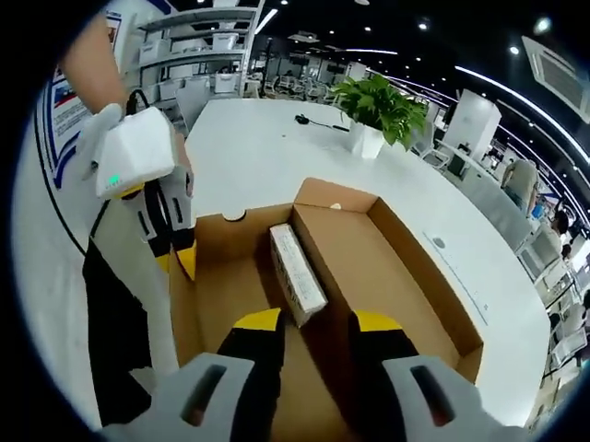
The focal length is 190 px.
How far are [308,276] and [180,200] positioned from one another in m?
0.157

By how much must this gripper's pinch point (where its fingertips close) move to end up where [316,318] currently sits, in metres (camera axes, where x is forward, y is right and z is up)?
(0.086, -0.003, -0.055)

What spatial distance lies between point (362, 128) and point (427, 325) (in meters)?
0.636

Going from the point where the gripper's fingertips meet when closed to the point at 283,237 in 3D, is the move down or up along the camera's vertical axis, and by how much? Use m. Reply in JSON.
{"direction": "up", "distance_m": 0.041}

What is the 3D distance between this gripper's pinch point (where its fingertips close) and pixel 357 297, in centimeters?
5.9

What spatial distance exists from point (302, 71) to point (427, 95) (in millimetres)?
4064

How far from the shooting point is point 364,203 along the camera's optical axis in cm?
32.1

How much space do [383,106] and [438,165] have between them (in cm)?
227.1

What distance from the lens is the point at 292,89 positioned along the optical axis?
484.1cm

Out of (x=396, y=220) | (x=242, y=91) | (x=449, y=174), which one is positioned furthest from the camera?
(x=449, y=174)

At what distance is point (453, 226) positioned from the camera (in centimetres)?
50.3

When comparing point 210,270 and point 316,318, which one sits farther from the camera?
point 210,270

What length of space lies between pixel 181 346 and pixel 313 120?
1.152 m

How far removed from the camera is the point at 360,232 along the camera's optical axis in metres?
0.275

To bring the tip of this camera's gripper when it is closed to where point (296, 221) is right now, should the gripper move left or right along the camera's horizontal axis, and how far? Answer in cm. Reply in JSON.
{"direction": "left", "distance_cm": 2.8}

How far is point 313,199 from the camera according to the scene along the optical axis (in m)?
0.264

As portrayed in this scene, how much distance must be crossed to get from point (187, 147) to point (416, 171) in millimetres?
922

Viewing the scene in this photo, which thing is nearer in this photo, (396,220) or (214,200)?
(396,220)

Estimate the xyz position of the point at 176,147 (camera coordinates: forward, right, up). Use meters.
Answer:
(0.144, -0.128, 0.075)

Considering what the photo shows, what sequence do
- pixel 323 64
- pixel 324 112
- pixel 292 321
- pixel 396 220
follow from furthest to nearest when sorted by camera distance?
pixel 323 64 → pixel 324 112 → pixel 396 220 → pixel 292 321

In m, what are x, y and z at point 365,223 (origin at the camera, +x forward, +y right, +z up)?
(0.308, 0.090, 0.004)

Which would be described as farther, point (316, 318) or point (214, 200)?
point (214, 200)

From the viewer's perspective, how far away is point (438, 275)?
22.7 cm

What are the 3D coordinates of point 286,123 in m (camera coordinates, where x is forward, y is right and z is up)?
(0.836, -0.113, 0.487)

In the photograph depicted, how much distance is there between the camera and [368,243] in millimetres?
262

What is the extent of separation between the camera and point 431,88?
401.9cm

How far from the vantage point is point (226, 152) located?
20.47 inches
